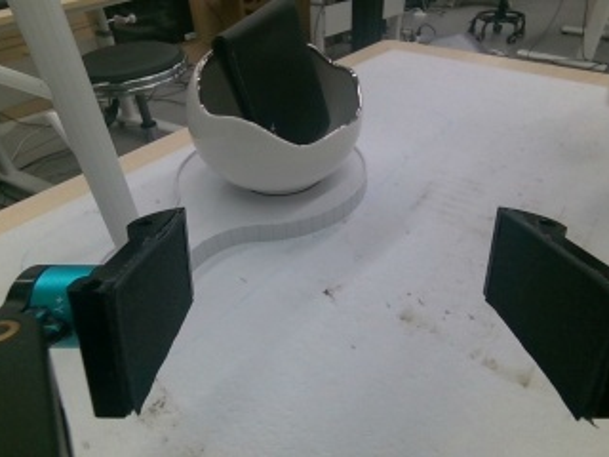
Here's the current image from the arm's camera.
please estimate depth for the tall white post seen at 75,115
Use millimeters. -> About 202mm.
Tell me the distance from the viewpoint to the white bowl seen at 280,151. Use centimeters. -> It's about 27.6cm away.
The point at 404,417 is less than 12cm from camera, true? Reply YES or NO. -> NO
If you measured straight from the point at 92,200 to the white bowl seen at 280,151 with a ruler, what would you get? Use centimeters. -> Close to 19.3cm.
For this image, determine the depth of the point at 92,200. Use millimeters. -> Somewhere near 362mm.
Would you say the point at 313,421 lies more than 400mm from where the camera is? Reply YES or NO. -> NO
